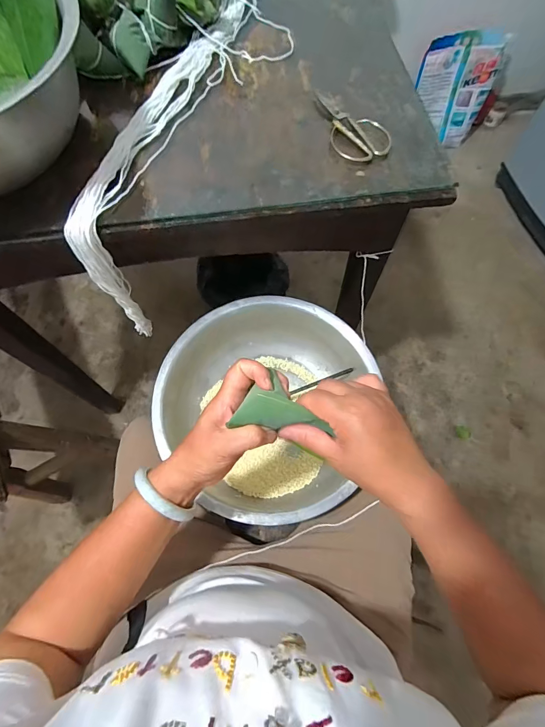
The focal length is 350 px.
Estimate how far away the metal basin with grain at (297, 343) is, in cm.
59.2
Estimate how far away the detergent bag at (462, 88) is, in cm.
139.0
